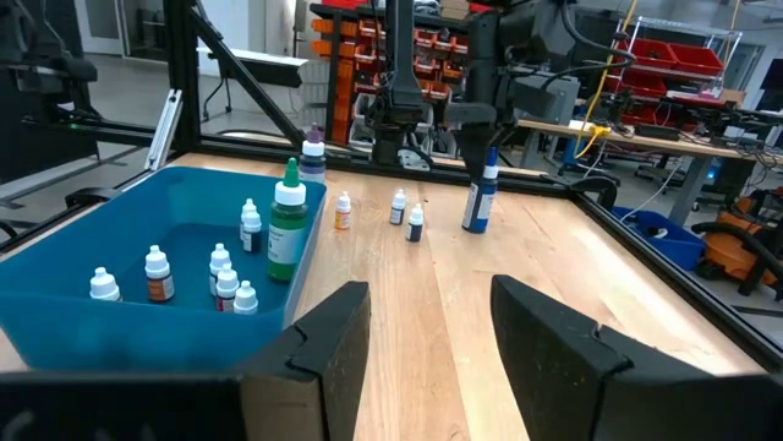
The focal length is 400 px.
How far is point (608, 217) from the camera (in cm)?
64.2
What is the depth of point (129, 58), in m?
5.175
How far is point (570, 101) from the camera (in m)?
2.137
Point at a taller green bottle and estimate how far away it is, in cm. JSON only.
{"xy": [289, 208], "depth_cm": 34.5}
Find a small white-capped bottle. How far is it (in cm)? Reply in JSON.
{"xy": [104, 289], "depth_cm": 27.1}
